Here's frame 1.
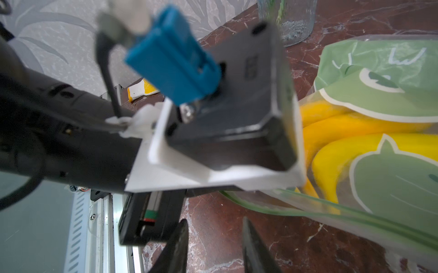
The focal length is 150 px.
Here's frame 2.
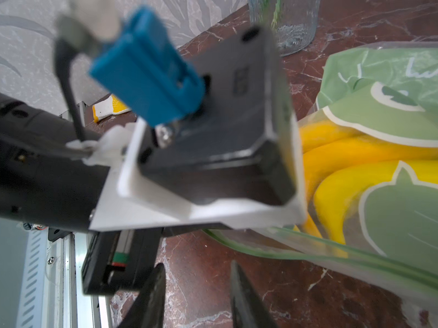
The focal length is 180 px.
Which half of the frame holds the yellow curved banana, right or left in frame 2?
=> Right
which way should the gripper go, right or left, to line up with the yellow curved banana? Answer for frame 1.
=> Right
